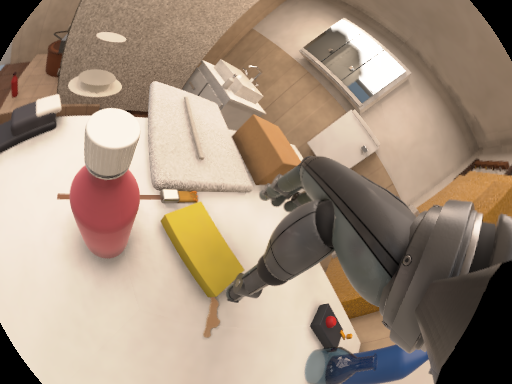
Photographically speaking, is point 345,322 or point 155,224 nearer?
point 155,224

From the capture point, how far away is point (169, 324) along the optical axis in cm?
14.9

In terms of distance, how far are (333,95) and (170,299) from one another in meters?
2.04

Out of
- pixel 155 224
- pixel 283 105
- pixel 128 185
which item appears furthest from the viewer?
pixel 283 105

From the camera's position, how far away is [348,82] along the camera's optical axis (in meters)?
1.27

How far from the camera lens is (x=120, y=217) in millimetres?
94

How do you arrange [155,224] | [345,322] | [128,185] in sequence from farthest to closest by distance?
[345,322]
[155,224]
[128,185]

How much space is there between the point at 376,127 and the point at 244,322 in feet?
6.18

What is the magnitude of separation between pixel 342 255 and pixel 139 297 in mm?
215

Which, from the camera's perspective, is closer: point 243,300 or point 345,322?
point 243,300

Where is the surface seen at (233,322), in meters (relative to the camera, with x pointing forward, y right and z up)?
(0.208, -0.034, -0.196)

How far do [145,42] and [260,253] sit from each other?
149.2cm

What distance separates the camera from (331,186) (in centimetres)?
8.9

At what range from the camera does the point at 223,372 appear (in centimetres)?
14.3

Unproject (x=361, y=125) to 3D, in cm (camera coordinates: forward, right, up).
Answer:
(129.3, 96.0, 60.5)

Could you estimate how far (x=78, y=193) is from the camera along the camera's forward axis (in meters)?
0.07

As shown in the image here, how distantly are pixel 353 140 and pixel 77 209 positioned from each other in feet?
5.61

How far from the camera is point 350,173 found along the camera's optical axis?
3.50 inches

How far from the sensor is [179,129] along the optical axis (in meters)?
0.32

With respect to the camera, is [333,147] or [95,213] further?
[333,147]

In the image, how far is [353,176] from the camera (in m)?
0.09

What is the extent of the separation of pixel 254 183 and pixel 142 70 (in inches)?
54.72

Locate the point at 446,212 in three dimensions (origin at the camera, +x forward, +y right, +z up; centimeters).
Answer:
(3.2, 6.3, -0.7)
